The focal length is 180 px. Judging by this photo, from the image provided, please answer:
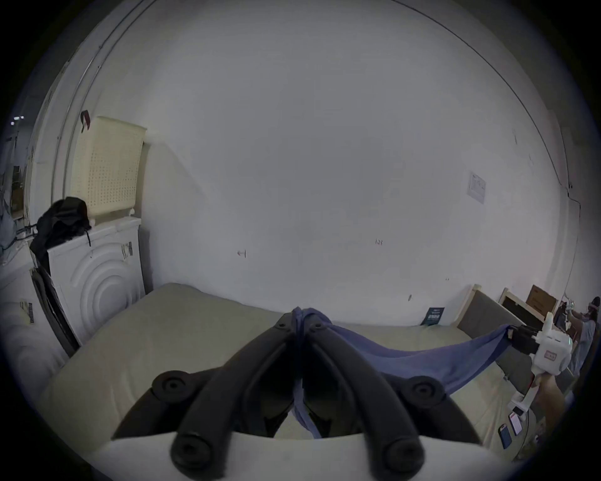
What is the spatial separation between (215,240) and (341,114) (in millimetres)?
851

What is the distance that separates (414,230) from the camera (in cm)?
80.5

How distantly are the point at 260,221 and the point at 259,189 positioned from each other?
0.15m

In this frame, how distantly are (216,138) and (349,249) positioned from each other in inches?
32.77

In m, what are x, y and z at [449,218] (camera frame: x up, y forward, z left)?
(0.135, 0.790, -0.860)

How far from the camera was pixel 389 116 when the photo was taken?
0.66 metres

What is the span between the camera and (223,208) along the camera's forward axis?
77.6 centimetres

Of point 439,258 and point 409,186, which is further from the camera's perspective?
point 439,258

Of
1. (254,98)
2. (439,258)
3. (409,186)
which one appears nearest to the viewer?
(254,98)

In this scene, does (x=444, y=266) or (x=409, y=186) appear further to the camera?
(x=444, y=266)

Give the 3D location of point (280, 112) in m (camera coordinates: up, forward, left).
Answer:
(0.582, 0.666, 0.094)

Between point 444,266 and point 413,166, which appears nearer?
point 413,166

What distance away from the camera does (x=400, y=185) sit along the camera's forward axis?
75.0cm

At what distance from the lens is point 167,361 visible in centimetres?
39.3

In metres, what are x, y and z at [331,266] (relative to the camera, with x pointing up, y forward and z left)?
(-0.124, 0.846, -0.148)

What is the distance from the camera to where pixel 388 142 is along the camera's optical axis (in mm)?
699

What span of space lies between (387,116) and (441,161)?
0.40 m

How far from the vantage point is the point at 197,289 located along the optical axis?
870mm

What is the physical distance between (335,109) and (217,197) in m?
0.69

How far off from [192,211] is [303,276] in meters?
0.65

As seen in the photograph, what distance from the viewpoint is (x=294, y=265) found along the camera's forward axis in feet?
2.76

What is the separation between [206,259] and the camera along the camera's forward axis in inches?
32.93

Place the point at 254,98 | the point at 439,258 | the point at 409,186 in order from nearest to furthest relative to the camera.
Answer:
the point at 254,98 < the point at 409,186 < the point at 439,258
